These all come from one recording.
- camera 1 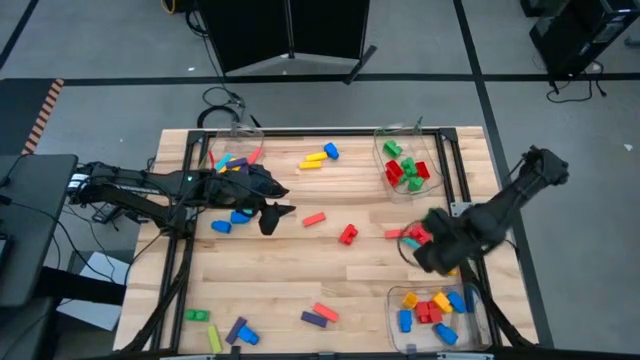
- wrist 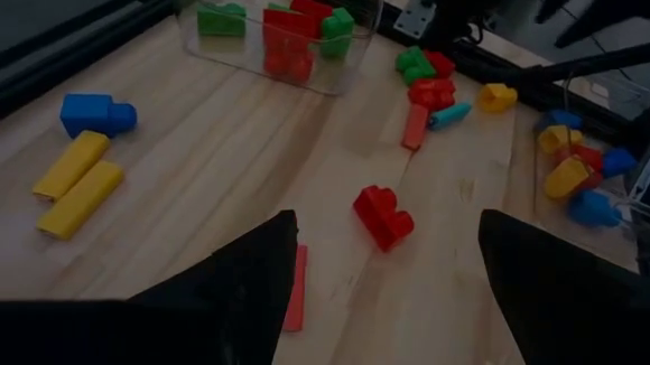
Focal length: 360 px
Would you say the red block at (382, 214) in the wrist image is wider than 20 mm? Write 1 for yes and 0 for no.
1
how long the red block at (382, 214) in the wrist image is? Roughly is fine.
About 66 mm.
